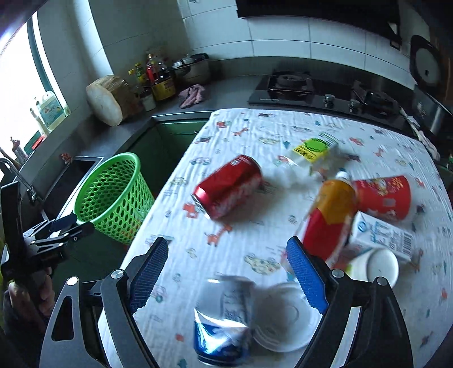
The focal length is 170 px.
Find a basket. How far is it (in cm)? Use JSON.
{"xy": [120, 182], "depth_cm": 54.9}
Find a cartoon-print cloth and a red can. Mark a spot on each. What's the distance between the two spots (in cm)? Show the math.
Cartoon-print cloth: at (247, 244), depth ≈ 25.2 cm
Red can: at (232, 183), depth ≈ 25.6 cm
Difference in the image plane ≈ 9.5 cm
Depth difference = 25.6 − 25.2 = 0.4 cm
Straight-line distance = √(difference in the image plane² + depth difference²) = √(9.5² + 0.4²) = 9.5 cm
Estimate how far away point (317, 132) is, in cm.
39.0
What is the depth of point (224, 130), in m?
0.460
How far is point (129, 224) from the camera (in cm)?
41.7
